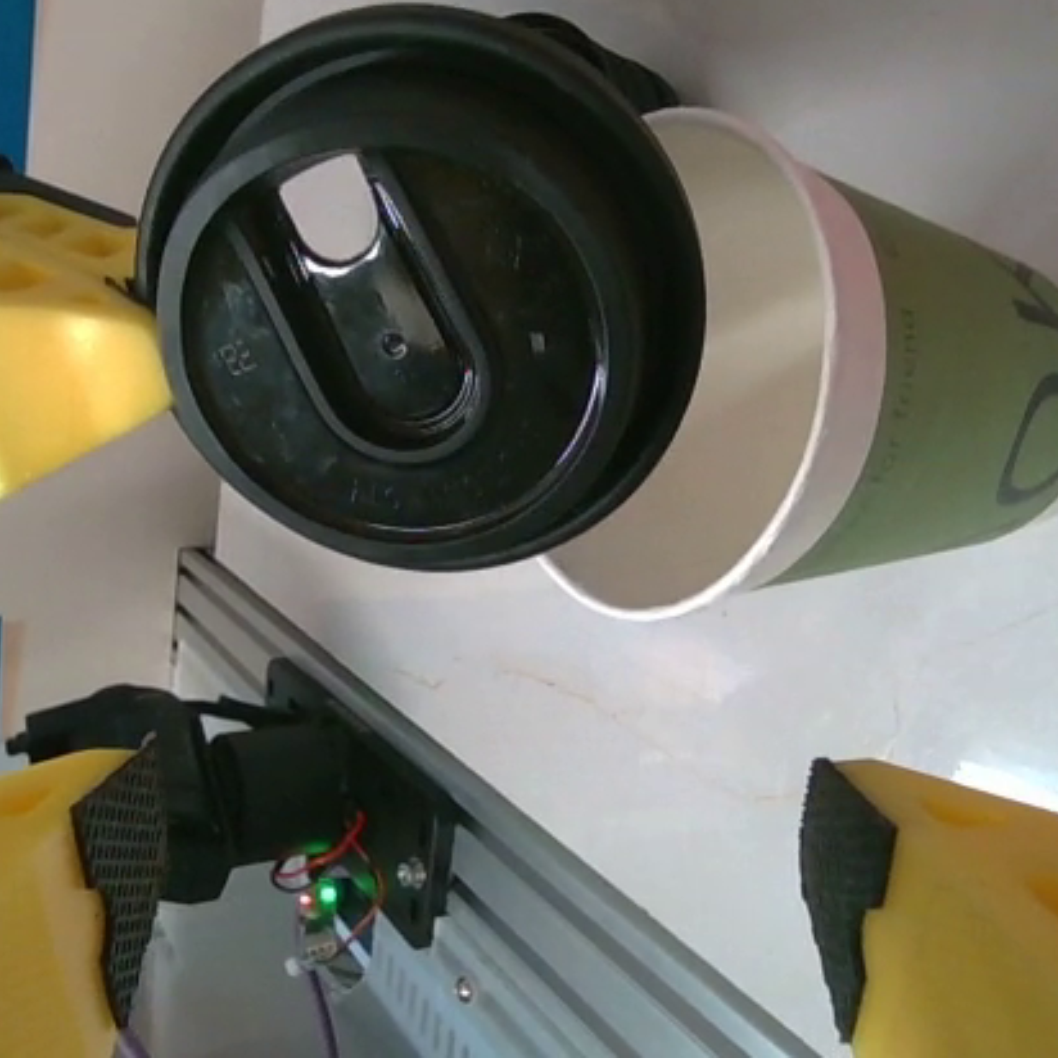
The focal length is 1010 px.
Input: From this photo, how wide is the black lid @ (442, 401) in centimetres? A rough figure will do. Spell it out.
Output: eight centimetres
Input: How far from the cup @ (905, 391) is the black lid @ (442, 401) in centimetres? A rough figure will do. Spell it out.
Output: seven centimetres
